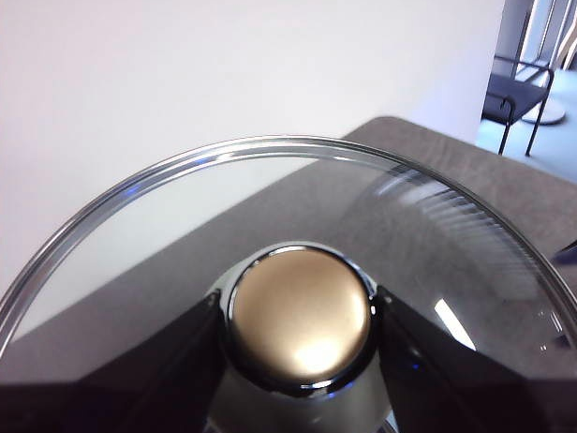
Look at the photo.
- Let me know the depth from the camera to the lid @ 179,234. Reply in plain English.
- The depth of the lid @ 179,234 is 68.6 centimetres.
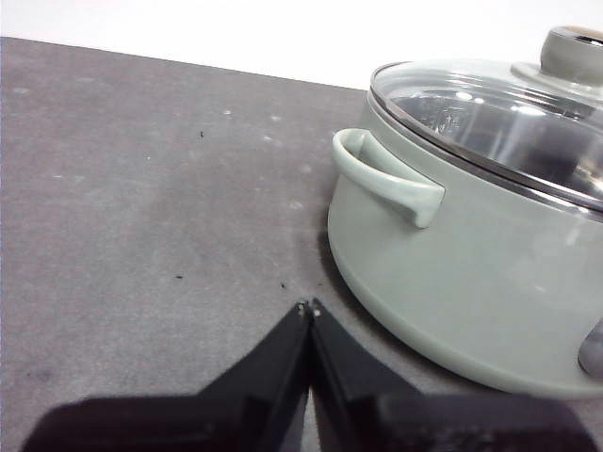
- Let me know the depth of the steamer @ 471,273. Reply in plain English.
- The depth of the steamer @ 471,273 is 21.9 centimetres.
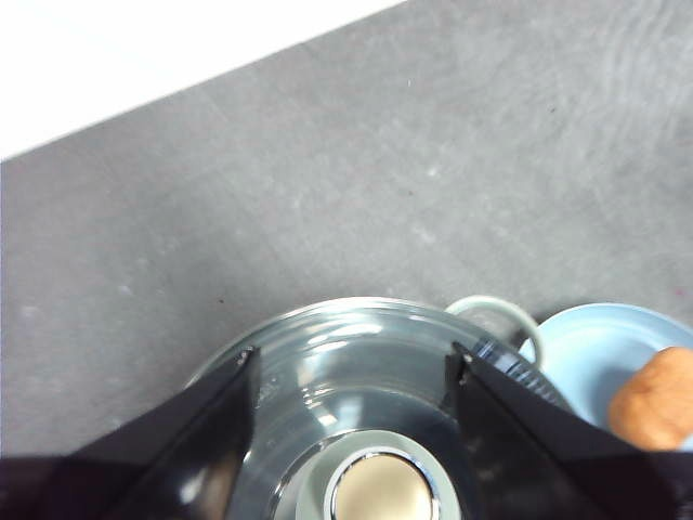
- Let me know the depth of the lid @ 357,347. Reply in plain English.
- The depth of the lid @ 357,347 is 29.6 centimetres.
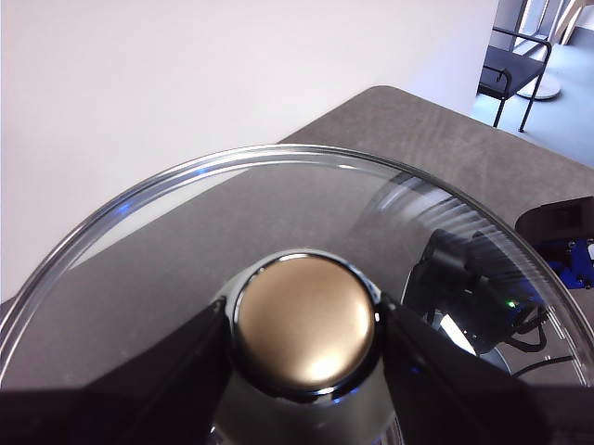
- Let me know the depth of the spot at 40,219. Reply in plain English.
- The depth of the spot at 40,219 is 67.5 centimetres.
